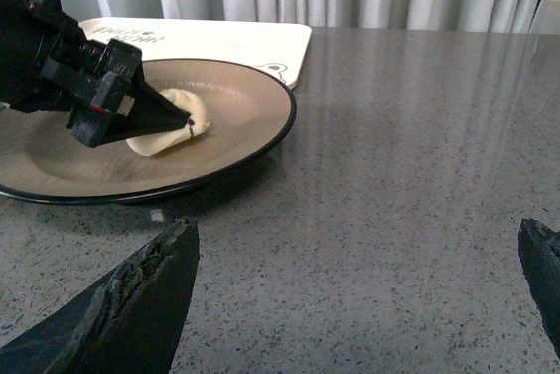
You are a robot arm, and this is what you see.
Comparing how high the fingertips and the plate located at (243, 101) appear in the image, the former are lower.
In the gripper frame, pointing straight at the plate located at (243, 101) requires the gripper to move down.
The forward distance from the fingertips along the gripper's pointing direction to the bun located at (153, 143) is 0.184 m.
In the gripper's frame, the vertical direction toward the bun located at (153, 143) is down.
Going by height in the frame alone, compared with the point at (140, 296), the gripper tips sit higher.
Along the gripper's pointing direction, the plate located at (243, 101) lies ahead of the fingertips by 0.249 m.
